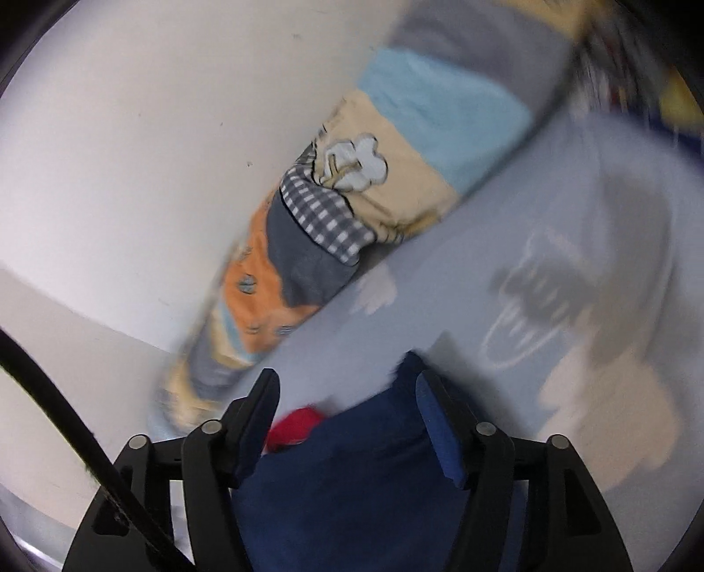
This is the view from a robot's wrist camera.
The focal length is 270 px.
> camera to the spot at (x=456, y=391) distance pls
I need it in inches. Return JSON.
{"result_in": 8.4}
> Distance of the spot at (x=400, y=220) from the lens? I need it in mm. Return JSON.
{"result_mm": 318}
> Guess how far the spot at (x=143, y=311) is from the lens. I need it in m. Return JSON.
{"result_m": 1.040}
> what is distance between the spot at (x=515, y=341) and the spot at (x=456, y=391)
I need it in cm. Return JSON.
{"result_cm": 6.8}
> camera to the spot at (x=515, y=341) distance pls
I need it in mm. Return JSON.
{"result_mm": 187}
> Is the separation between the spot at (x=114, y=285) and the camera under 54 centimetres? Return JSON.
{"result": false}
